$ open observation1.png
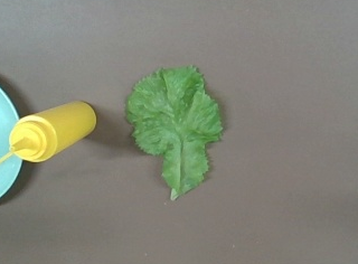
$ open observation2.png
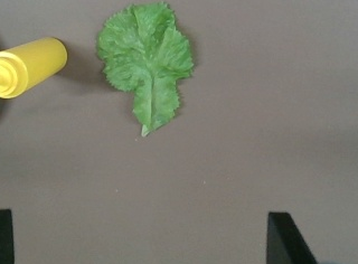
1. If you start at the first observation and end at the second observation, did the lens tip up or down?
down
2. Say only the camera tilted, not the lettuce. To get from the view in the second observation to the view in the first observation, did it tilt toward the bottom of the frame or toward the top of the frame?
toward the top of the frame
